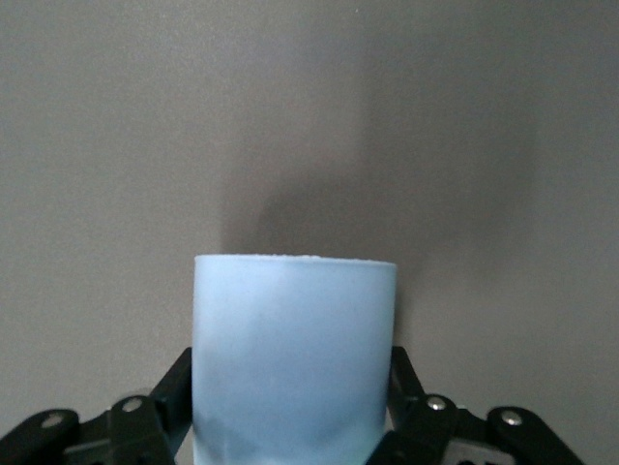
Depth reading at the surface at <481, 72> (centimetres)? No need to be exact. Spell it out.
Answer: Nineteen centimetres.
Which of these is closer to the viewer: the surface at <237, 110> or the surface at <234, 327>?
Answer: The surface at <234, 327>.
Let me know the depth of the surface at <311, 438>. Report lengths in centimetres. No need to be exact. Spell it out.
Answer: Ten centimetres.
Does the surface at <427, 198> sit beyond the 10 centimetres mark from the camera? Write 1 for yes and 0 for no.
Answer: 1
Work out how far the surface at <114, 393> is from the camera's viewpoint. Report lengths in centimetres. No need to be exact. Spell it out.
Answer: Twenty centimetres.
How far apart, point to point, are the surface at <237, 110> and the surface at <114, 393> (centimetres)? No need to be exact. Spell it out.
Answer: Sixteen centimetres.
